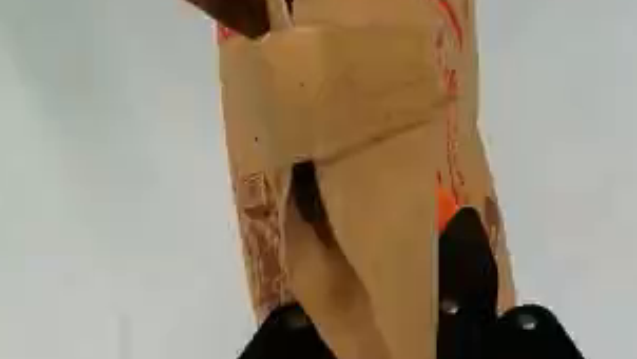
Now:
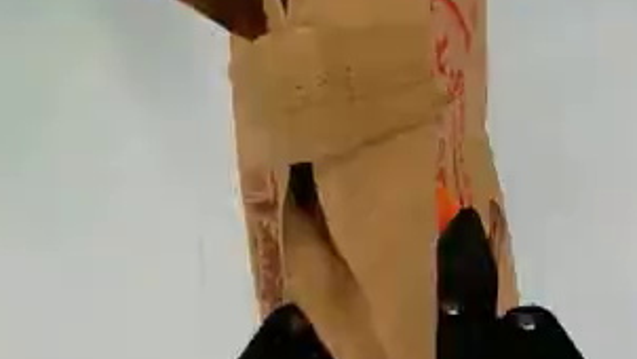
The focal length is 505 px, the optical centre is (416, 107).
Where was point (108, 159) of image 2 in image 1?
[12, 215]
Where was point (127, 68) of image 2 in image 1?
[39, 102]
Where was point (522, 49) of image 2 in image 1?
[516, 79]
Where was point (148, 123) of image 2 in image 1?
[64, 170]
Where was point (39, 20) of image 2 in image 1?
out of view
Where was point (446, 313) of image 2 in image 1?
on the gripper
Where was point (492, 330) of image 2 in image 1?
on the gripper
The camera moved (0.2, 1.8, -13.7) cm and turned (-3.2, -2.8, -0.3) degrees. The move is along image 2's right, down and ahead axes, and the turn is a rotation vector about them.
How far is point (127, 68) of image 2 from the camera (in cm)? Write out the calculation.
Same point in image 1: (39, 102)
Lens distortion: small
Without the rotation = (39, 102) rotated by (3.2, 2.8, 0.3) degrees = (75, 73)
Shift in x = 75 - 127 = -52 px
Pixels from centre = 75 - 416 = -341 px
Depth = (focal length * move right - pixels from centre * move ahead) / shift = (505 * 0.2 - (-341) * (-13.7)) / (-52) = (101 - 4671.7) / (-52) = -4570.7 / (-52) = 87.9 cm
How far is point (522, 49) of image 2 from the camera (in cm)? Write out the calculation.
Same point in image 1: (516, 79)
Lens distortion: small
Without the rotation = (516, 79) rotated by (3.2, 2.8, 0.3) degrees = (543, 51)
Shift in x = 543 - 522 = 21 px
Pixels from centre = 543 - 416 = 127 px
Depth = (focal length * move right - pixels from centre * move ahead) / shift = (505 * 0.2 - 127 * (-13.7)) / 21 = (101 - (-1739.9)) / 21 = 1840.9 / 21 = 87.7 cm
